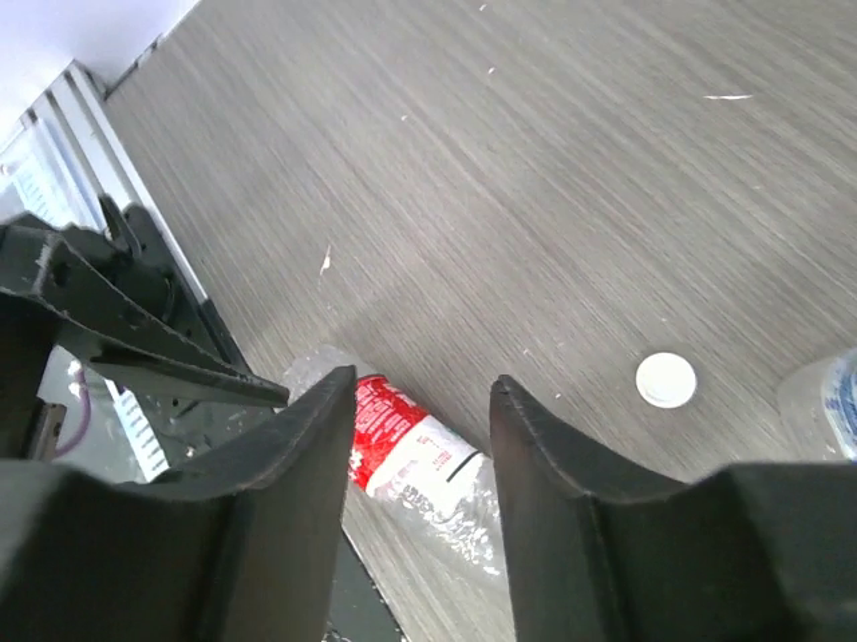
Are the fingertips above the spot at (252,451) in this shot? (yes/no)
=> Yes.
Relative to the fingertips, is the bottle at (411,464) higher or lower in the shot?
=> The bottle at (411,464) is lower in the shot.
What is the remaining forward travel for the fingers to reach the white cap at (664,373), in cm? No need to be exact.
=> Close to 9 cm.
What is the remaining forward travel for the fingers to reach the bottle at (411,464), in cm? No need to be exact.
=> Close to 4 cm.
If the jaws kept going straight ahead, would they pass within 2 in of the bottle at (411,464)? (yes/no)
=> No
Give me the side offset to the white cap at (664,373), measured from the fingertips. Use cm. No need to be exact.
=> Approximately 13 cm to the right.
